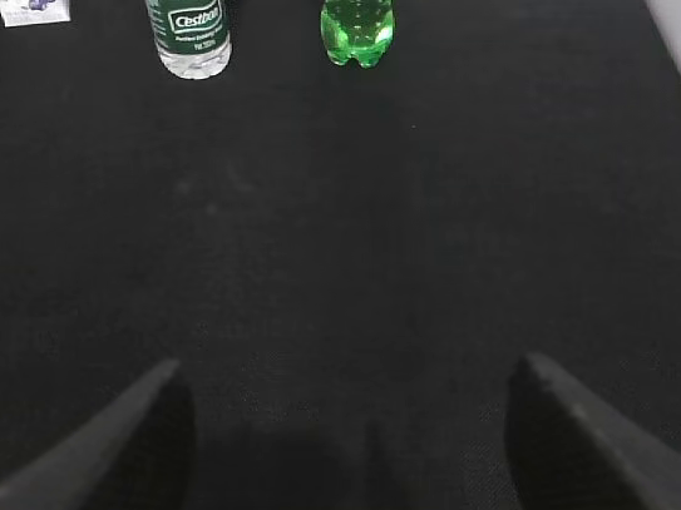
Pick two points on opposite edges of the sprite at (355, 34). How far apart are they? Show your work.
True span ≈ 5.5 cm
Opposite edges: (321, 34), (393, 34)
Span in pixels = 393 - 321 = 72 px
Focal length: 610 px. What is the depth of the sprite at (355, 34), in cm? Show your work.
Distance = focal length · true span / span in pixels = 610 · 5.5 / 72 = 46.6 cm
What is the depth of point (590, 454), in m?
0.088
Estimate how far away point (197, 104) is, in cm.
46.3
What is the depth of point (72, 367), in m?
0.343
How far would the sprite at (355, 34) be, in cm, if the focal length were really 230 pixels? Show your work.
Distance = focal length · true span / span in pixels = 230 · 5.5 / 72 = 17.6 cm
